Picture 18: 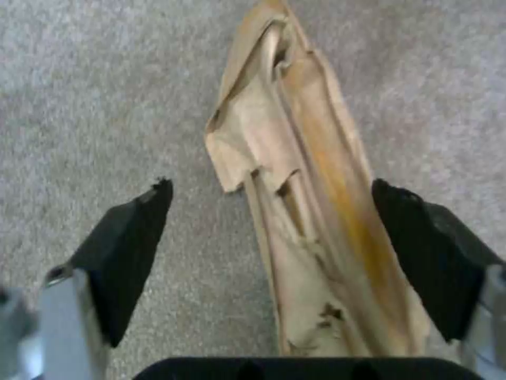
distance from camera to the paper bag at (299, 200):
13.4 centimeters
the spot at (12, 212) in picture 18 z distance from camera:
15.9 centimeters
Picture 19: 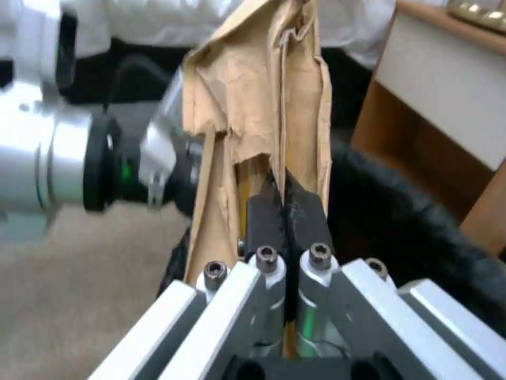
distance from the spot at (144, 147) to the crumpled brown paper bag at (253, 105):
11.9 centimeters
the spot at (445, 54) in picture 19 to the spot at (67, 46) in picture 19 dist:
71.0 centimeters
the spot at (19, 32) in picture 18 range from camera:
18.2 centimeters
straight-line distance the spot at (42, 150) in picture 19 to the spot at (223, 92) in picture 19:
14.9 centimeters
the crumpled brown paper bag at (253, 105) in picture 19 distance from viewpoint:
15.5 centimeters
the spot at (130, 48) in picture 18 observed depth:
18.1 centimeters
